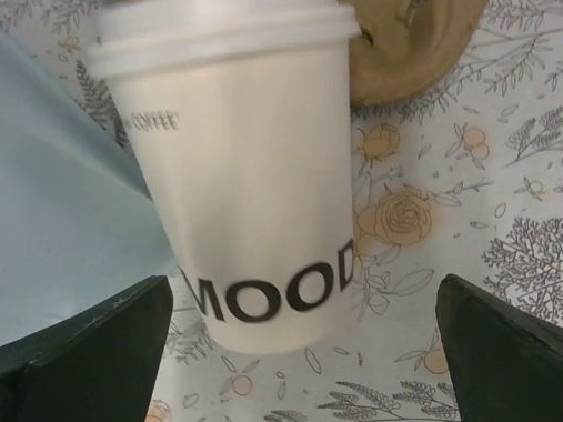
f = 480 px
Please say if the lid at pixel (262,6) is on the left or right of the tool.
Left
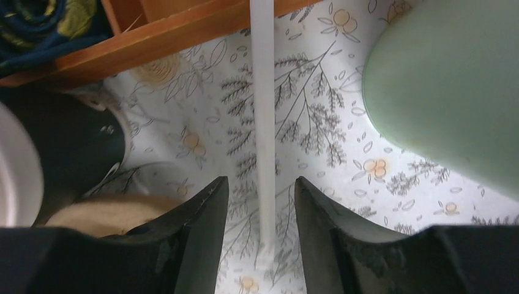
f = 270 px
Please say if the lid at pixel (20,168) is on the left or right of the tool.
Left
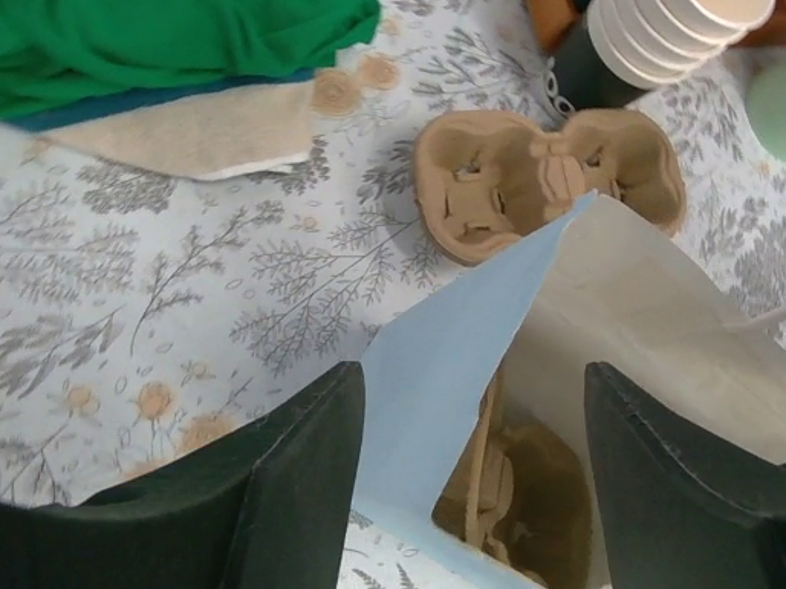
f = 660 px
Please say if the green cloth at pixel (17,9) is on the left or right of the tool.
Left
